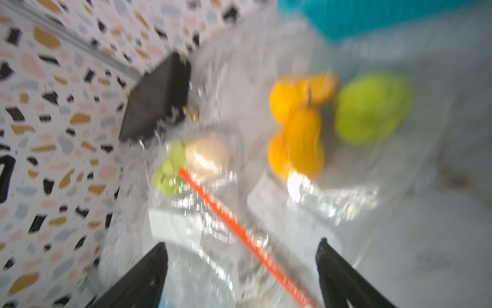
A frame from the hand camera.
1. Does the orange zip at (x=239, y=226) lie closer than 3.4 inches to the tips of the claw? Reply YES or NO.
NO.
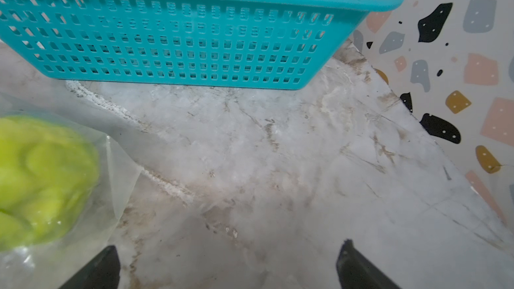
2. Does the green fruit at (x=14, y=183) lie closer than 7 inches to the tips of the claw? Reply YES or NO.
YES.
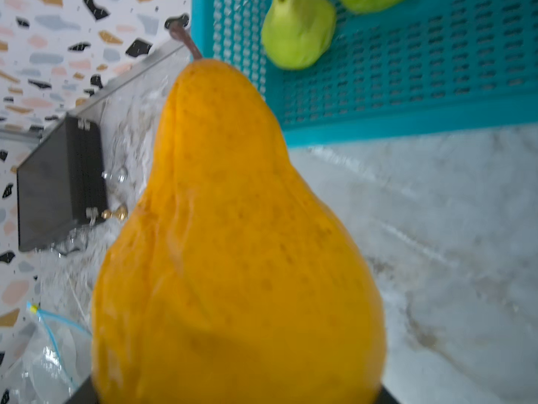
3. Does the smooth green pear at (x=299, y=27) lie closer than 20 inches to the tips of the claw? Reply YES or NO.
YES.
